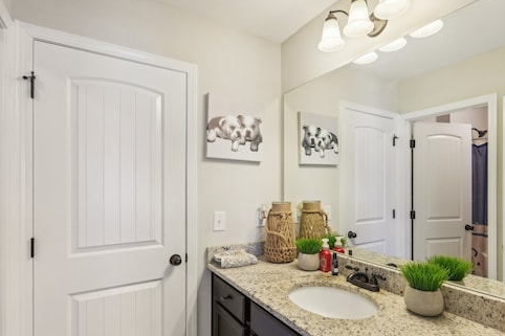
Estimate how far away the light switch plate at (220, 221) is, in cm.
180.2
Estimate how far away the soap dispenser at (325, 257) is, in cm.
159.7
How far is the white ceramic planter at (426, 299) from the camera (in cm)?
102.3
